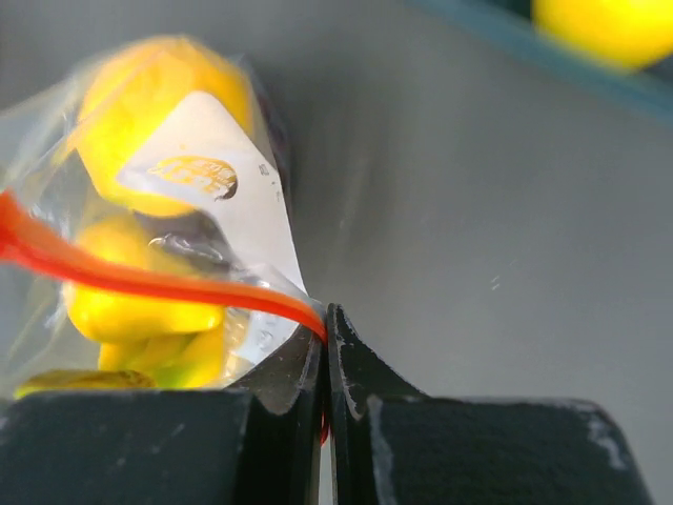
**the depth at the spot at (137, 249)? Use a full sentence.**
The camera is separated from the spot at (137, 249) by 0.210 m.

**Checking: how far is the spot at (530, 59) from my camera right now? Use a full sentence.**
The spot at (530, 59) has a depth from the camera of 0.239 m.

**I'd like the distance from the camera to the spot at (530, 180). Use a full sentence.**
In camera coordinates, the spot at (530, 180) has a depth of 0.252 m.

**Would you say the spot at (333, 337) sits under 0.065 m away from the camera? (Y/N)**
N

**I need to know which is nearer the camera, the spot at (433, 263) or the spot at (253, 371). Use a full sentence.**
Of the spot at (433, 263) and the spot at (253, 371), the lower depth value goes to the spot at (253, 371).

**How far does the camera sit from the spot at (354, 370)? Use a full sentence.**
Along the camera's viewing axis, the spot at (354, 370) is 0.086 m out.

